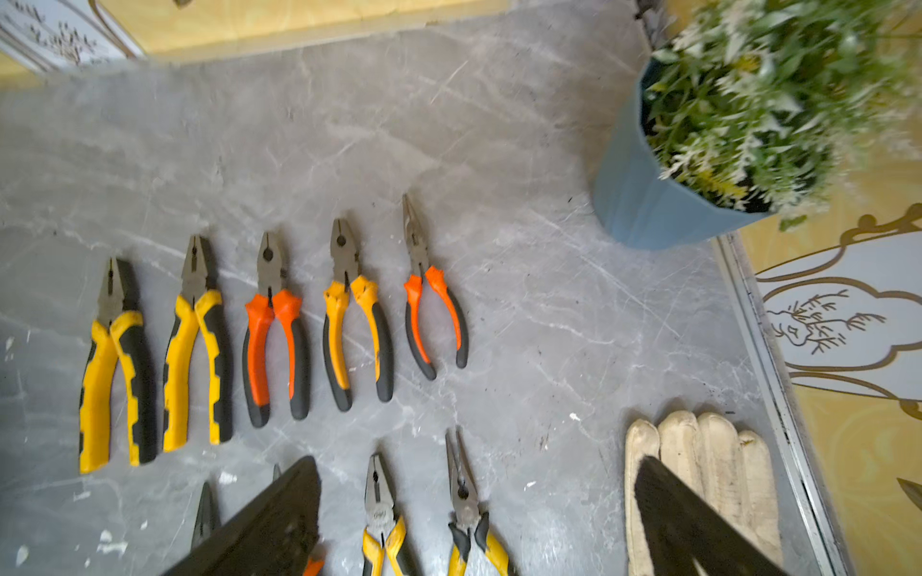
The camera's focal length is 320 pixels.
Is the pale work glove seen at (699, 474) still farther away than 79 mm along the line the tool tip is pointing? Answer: Yes.
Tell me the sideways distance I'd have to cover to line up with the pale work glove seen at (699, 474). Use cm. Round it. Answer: Right: 20 cm.
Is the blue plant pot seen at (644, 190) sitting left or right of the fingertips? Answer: Right.
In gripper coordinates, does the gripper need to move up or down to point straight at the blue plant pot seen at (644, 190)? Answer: Up.
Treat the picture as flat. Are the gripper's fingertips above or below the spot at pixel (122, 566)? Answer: Above.
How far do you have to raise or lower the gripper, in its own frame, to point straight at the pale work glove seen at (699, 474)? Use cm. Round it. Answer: Down: 18 cm.
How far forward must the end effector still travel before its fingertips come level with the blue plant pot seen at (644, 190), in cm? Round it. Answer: ~18 cm.
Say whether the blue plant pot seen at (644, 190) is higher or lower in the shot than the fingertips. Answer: Higher.
